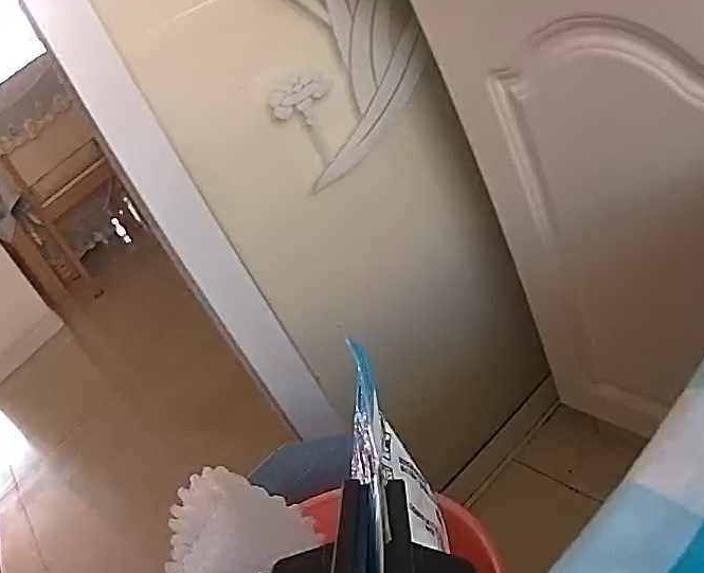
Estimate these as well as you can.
<question>Point (373,64) — depth, in m? No need to be exact.</question>
<answer>I'd estimate 0.71 m.</answer>
<question>How far does the camera sit from point (257,210), in m? No need to be exact.</question>
<answer>Around 0.68 m.</answer>
<question>Please report the distance between the lens and point (69,203). (Unit: m) No need to be exact.</question>
<answer>2.35 m.</answer>
